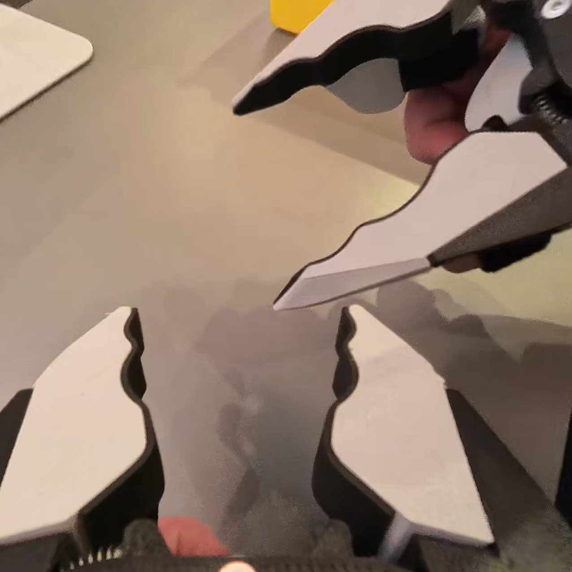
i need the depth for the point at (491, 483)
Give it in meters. 0.067 meters, roughly.
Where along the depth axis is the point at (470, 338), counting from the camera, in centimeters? It's 22.3 centimeters away.
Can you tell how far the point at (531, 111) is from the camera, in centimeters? Looks like 12.8 centimeters.
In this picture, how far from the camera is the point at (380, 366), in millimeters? The camera is 96 millimeters from the point at (380, 366).
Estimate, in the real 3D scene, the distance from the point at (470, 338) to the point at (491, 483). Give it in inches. Approximately 6.7 inches.
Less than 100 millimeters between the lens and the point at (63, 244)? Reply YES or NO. NO
